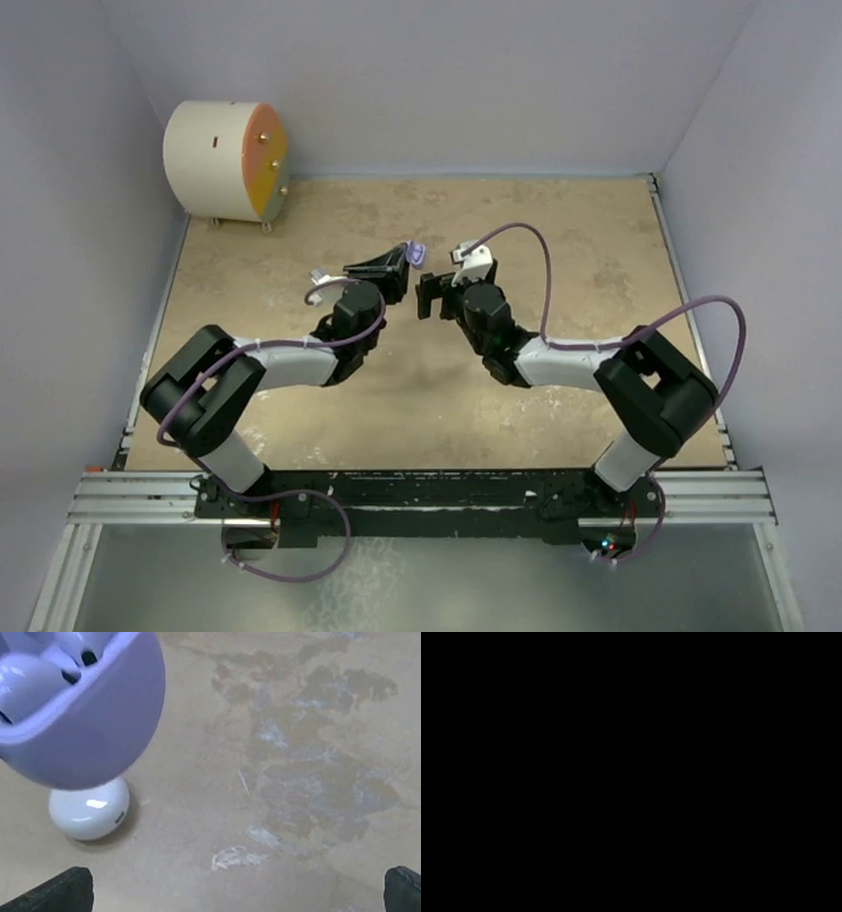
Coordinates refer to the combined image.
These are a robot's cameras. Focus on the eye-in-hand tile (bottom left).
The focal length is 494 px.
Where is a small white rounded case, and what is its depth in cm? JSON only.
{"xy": [89, 811], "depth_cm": 29.2}
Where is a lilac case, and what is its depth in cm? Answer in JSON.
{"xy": [84, 707], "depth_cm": 10.9}
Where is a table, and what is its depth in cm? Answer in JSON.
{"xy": [396, 707], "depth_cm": 31.9}
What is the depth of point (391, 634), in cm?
34.9
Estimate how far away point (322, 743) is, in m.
0.314
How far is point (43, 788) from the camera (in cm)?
32.9
